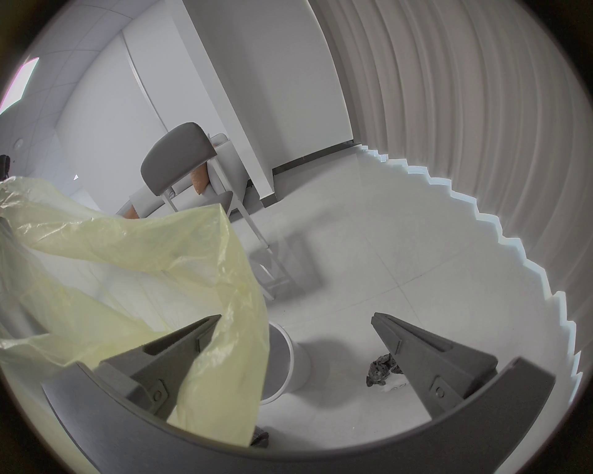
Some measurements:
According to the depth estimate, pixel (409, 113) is 78.0 centimetres from the camera.
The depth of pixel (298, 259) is 84.2 centimetres.
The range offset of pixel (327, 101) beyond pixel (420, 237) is 80.7 centimetres.
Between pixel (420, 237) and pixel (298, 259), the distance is 63.0 centimetres.
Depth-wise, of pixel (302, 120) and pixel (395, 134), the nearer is pixel (395, 134).
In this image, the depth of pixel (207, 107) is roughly 129.9 centimetres.
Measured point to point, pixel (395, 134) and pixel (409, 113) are 25.8 centimetres apart.
